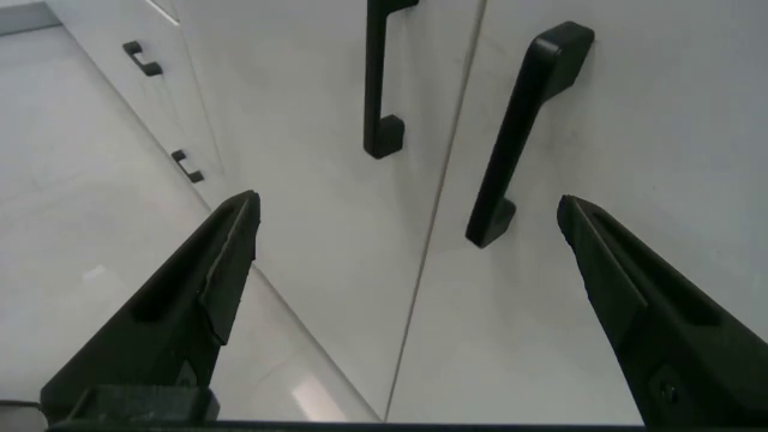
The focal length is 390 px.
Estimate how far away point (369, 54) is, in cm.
18.4
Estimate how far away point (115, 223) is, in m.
0.913
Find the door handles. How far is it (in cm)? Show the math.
Location: (522, 131)
Endpoints: (470, 240), (570, 22)
Apparent span = sqrt((570 - 470)^2 + (240 - 22)^2) = 240 px
Real span ≈ 9.6 cm
Distance = focal length * real span / apparent span = 390 * 9.6 / 240 = 15.6 cm
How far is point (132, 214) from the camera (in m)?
0.936
